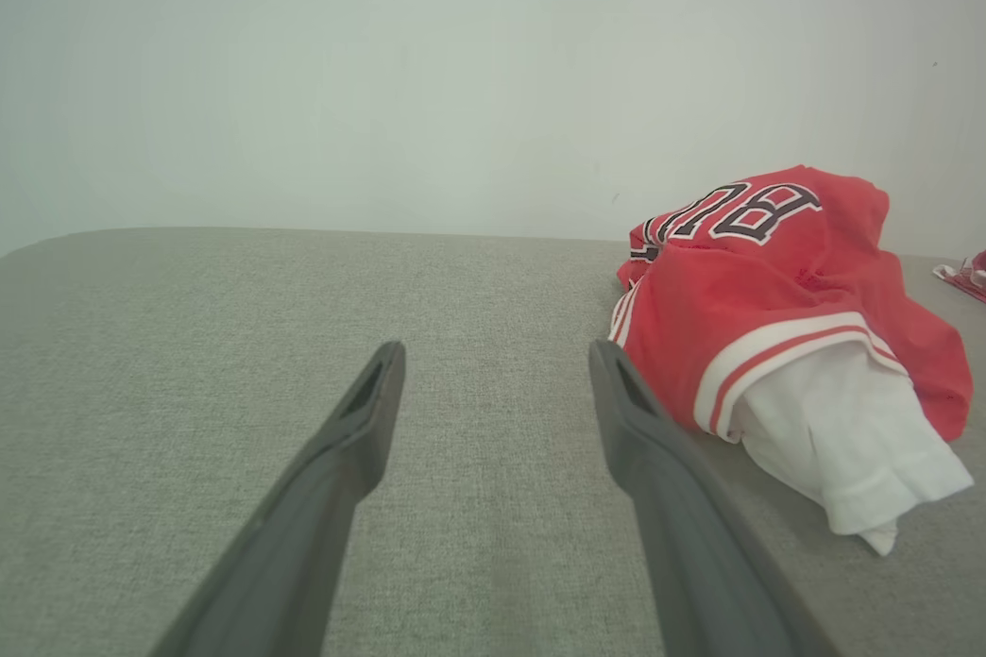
[request] Do you know how wide the white sleeve is? I need it in mm. Answer in JSON.
[reply] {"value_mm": 72}
[request] What's the camera depth reading for the garment seen at (790,356)? I need it in mm. Answer in JSON.
[reply] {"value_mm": 169}
[request] Distance from the garment seen at (790,356) to the white sleeve seen at (841,438)? I need it in mm. Answer in JSON.
[reply] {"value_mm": 38}
